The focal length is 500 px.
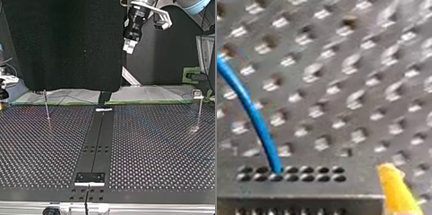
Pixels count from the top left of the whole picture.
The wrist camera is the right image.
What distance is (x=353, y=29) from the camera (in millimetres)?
229

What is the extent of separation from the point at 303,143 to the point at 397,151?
0.161ft

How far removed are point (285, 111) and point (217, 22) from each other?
5.4 cm

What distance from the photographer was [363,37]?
232 millimetres

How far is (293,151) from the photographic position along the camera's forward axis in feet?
0.835

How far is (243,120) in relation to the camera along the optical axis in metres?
0.243

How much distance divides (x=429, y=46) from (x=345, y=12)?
4.3 cm

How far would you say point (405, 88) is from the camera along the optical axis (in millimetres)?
246

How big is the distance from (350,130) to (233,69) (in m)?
0.065

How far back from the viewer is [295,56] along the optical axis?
0.231 metres

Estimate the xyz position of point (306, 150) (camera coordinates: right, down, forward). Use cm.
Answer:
(-0.9, 2.2, 25.3)

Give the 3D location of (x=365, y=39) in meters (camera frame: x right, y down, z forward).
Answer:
(0.019, -0.031, 0.232)

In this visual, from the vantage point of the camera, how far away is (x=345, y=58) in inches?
9.23

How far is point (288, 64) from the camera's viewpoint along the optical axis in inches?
9.13
